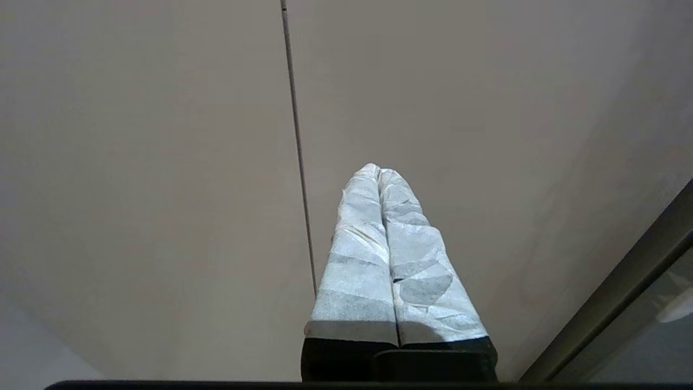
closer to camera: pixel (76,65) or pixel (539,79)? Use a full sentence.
Looking at pixel (76,65) and pixel (539,79), the camera sits closer to pixel (76,65).
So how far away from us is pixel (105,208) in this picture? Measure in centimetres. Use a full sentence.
Looking through the camera, pixel (105,208) is about 45.2 cm away.
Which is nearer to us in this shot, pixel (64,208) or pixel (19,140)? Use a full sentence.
Between pixel (64,208) and pixel (19,140), the one more in the foreground is pixel (19,140).
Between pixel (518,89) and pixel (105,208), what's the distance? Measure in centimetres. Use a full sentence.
Pixel (518,89) and pixel (105,208) are 53.8 cm apart.
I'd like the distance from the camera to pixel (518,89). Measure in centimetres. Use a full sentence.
Along the camera's viewing axis, pixel (518,89) is 43.2 cm out.
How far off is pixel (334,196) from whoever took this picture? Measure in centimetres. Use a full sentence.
From the viewpoint of this photo, pixel (334,196) is 48.6 cm away.
